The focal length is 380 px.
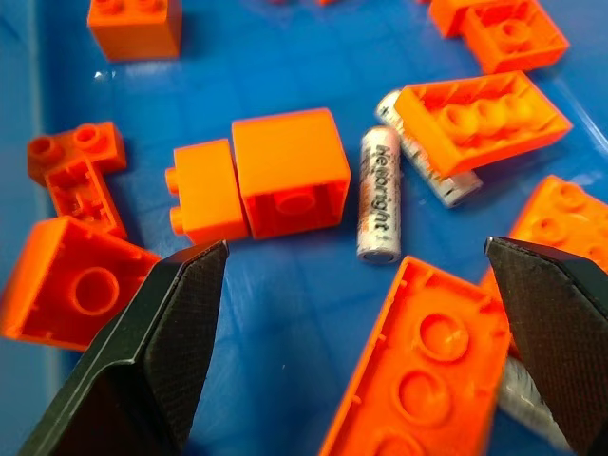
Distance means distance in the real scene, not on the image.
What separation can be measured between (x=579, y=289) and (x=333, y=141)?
0.073m

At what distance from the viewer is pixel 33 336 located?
0.086 metres

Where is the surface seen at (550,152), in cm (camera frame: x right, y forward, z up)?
(9.8, 14.6, 2.9)

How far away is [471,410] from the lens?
94 millimetres

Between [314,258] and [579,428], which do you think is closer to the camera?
[579,428]

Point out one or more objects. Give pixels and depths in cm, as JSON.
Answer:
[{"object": "batteries", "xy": [380, 194], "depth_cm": 12.8}]

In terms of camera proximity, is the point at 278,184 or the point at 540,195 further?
the point at 540,195

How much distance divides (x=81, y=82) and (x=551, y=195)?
187 millimetres

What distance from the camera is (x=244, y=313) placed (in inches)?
4.67

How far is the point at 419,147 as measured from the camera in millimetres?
136

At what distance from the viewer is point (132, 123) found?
0.149 m

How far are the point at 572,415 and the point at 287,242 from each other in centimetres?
8.7

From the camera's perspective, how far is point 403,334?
0.103m

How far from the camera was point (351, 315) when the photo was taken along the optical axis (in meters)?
0.118

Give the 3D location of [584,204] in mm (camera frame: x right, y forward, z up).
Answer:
(94, 123, 7)

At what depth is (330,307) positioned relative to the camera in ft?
0.392

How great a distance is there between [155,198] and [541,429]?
138mm

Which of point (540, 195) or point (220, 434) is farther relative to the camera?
point (540, 195)
